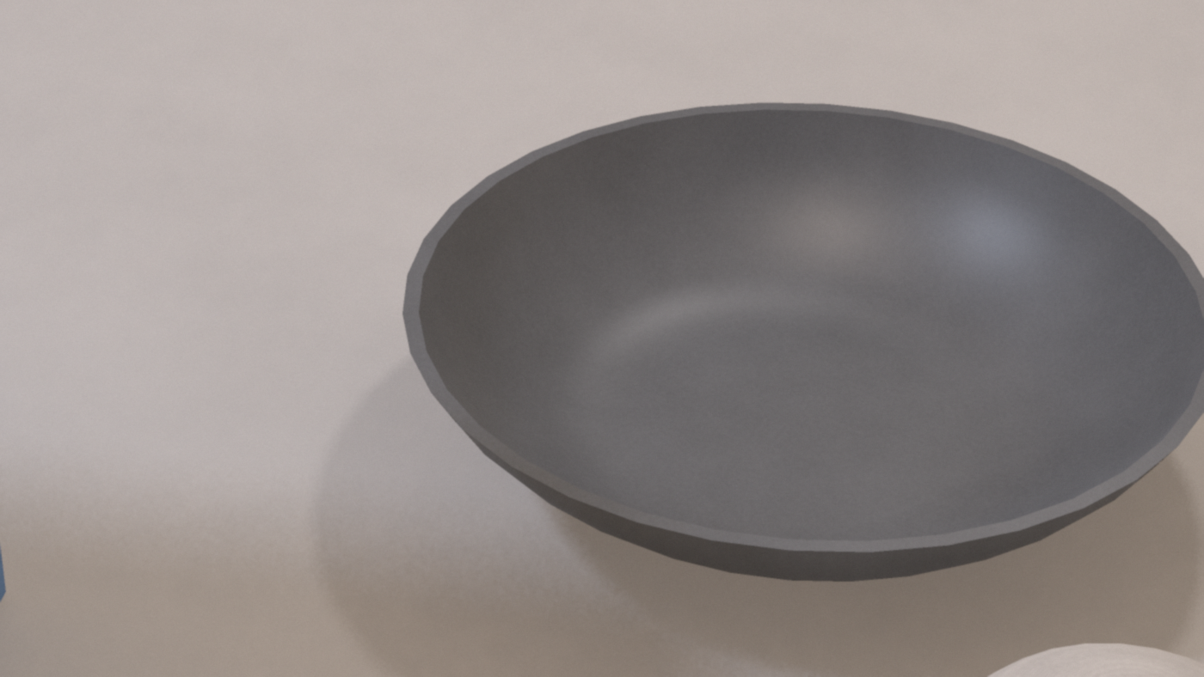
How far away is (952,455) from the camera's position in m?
0.576

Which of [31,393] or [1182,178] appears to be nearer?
[31,393]

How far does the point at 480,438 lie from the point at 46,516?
0.088 m

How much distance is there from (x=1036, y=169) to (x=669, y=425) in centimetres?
9.5

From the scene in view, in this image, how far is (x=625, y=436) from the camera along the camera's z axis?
579mm

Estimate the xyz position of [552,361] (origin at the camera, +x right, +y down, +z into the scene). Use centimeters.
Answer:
(-1.0, 0.4, 59.2)

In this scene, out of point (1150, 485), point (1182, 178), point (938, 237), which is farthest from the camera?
point (1182, 178)

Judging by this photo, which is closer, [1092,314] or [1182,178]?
[1092,314]

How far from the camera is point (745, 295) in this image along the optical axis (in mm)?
618

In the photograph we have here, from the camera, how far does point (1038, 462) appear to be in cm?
57.1

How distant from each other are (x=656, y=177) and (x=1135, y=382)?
0.110m

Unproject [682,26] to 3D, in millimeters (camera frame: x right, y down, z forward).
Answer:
(19, -74, 726)

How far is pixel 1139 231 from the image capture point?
594 millimetres

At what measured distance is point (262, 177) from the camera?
664mm

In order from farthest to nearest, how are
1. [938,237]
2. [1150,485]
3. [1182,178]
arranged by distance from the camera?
[1182,178]
[938,237]
[1150,485]

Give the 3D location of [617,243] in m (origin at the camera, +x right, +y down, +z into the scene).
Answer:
(0.003, -0.019, 0.616)

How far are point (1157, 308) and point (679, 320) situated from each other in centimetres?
9.5

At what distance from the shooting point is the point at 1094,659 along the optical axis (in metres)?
0.432

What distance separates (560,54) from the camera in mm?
713

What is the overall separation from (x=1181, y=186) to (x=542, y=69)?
0.148m

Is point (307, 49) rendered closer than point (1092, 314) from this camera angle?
No

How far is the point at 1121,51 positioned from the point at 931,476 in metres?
0.185

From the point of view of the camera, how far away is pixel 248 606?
54.1cm
